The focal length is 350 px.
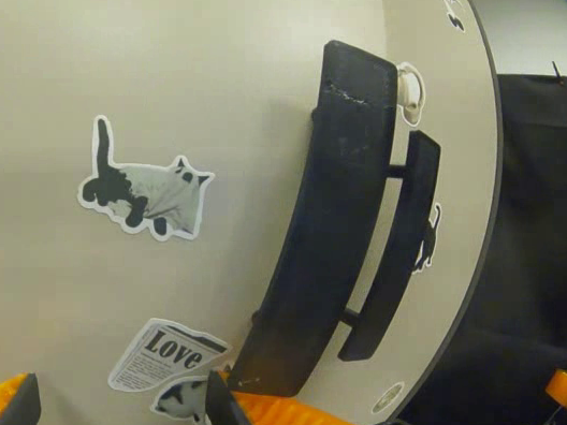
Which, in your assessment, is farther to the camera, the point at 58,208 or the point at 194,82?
the point at 194,82

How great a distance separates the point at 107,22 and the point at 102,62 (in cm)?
2.3

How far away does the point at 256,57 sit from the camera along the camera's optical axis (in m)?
0.14

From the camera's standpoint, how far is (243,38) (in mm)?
140

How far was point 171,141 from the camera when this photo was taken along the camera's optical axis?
129 millimetres

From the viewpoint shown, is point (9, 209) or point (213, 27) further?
point (213, 27)

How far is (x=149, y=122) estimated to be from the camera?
12.3cm

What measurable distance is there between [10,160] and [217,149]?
8.5 centimetres

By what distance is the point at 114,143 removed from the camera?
0.12m

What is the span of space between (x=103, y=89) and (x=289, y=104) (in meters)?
0.08

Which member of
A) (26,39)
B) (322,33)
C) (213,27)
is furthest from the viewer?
(322,33)

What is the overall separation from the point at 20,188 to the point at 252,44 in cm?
12.5

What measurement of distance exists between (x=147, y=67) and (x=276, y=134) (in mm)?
65

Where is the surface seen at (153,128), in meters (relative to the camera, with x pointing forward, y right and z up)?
(0.124, -0.049, 0.038)

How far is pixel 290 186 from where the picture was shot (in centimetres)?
16.0

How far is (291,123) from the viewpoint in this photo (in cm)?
15.7

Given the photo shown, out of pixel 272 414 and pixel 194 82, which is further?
pixel 194 82

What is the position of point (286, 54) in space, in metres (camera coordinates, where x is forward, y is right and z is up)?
(0.152, 0.009, 0.084)

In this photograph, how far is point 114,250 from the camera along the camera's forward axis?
123mm

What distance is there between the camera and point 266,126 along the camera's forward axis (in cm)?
15.0

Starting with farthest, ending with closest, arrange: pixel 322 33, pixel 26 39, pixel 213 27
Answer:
pixel 322 33 → pixel 213 27 → pixel 26 39

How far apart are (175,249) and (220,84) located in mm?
82

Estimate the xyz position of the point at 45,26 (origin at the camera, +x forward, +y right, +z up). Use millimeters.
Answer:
(95, -85, 90)
